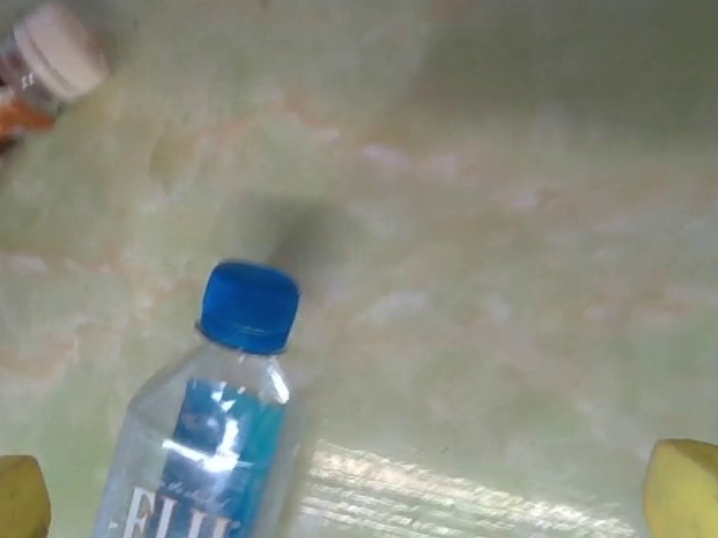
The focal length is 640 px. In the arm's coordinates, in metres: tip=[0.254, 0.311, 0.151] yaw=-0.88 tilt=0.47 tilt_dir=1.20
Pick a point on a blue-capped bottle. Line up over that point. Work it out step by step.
Blue-capped bottle: pixel (190, 491)
Going straight down, the gripper lands at: (434, 322)
Offset right in the image ≈ -0.070 m
Offset up in the image ≈ -0.045 m
Image right, in the arm's axes = (cos(yaw), sin(yaw)) = (cos(-0.88), sin(-0.88)) = (0.637, -0.771)
Image up, in the arm's axes = (-sin(yaw), cos(yaw)) = (0.771, 0.637)
Move = offset right × image right + offset up × image up = -0.070 × (0.637, -0.771) + (-0.045) × (0.771, 0.637) = (-0.079, 0.025) m
New position = tip + move = (0.254, 0.311) + (-0.079, 0.025) = (0.175, 0.336) m
Length of the move = √((-0.079)² + 0.025²) = 0.083 m
Lined up before moving (within 0.02 m)? 0.083 ≥ 0.02, so no
